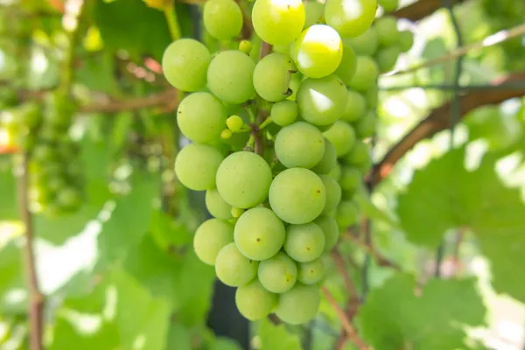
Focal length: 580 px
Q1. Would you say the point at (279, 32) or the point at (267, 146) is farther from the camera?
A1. The point at (267, 146).

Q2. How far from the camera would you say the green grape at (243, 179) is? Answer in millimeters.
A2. 155 millimeters.

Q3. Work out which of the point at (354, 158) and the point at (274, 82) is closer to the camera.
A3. The point at (274, 82).

